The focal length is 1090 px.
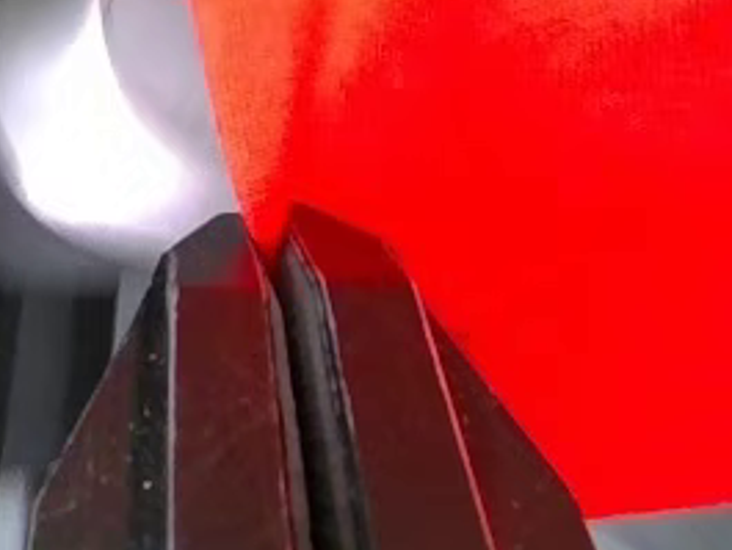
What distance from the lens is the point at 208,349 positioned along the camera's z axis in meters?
0.07

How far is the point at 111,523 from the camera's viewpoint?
0.208 feet

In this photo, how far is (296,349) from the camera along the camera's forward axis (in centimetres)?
7.6

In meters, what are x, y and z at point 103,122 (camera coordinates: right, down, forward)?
(-0.050, -0.029, 0.202)

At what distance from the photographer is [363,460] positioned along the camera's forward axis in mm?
66

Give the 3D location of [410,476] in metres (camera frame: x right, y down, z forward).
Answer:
(0.002, 0.012, 0.067)

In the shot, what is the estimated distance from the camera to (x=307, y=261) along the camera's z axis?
8.0 centimetres

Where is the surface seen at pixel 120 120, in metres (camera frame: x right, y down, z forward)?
(-0.046, -0.029, 0.201)

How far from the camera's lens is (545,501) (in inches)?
2.72

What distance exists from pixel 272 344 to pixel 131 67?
5.15 inches

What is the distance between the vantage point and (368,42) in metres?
0.10

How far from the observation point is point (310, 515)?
2.60 inches

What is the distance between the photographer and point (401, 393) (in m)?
0.07
